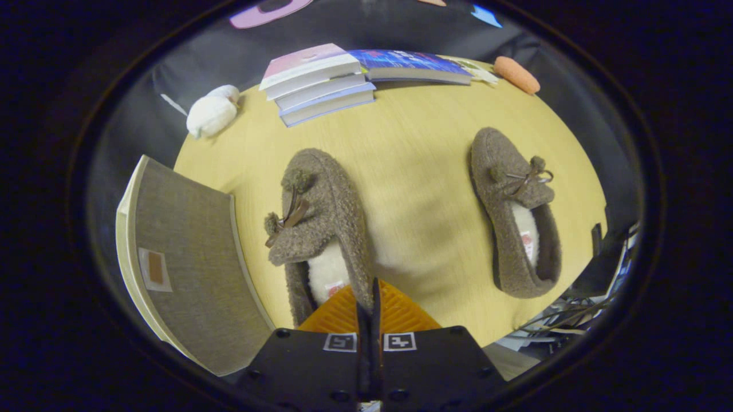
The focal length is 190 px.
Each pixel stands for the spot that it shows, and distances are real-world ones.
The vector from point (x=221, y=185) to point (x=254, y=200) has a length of 10 centimeters.
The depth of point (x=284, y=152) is 25 centimeters.
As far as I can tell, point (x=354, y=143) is 25 centimeters from the camera.
